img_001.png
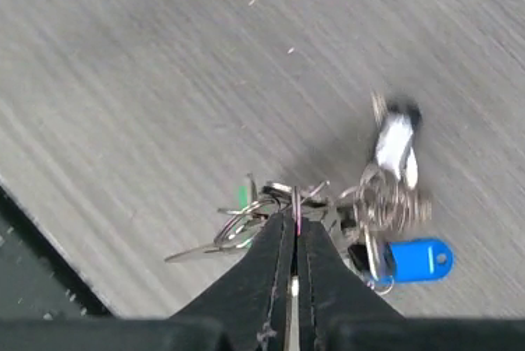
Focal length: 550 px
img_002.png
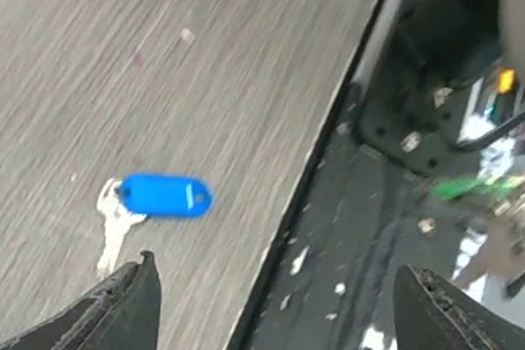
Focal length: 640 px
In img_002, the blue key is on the left.
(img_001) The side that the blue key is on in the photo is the right.
